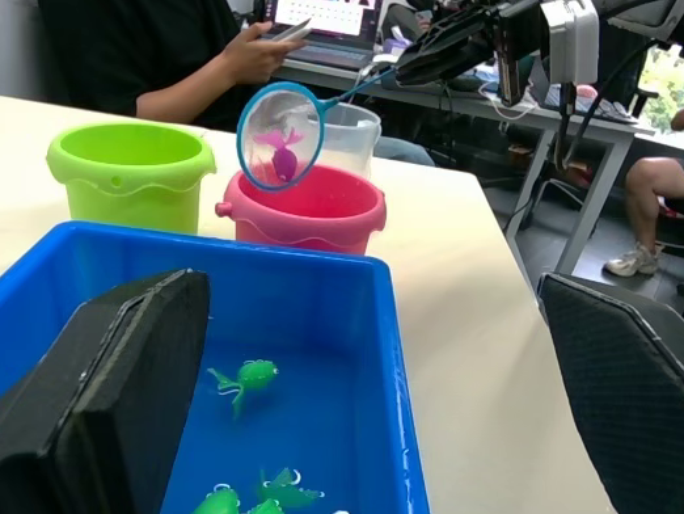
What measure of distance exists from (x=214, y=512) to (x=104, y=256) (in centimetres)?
16.5

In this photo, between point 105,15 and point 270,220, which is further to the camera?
point 105,15

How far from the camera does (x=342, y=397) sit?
0.289 meters

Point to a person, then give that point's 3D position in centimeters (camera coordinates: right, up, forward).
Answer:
(167,24), at (-31.2, 41.4, 92.1)

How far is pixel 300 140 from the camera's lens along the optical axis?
0.357 metres

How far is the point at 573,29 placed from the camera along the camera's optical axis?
11.50 inches

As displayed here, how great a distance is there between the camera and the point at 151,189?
13.89 inches

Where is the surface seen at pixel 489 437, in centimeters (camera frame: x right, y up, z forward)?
(8.7, -10.7, 30.0)

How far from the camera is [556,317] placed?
3.58 inches

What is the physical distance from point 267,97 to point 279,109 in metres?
0.011

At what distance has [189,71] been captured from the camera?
37.39 inches

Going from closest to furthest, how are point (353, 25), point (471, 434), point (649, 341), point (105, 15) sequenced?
1. point (649, 341)
2. point (471, 434)
3. point (105, 15)
4. point (353, 25)

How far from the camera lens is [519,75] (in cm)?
34.0

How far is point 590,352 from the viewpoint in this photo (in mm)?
78

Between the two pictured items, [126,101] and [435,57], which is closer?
[435,57]

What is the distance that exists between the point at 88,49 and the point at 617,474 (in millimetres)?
992

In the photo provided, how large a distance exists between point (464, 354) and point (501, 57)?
0.672 ft

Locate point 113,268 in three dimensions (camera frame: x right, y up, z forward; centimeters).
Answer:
(-13.3, -0.6, 30.2)
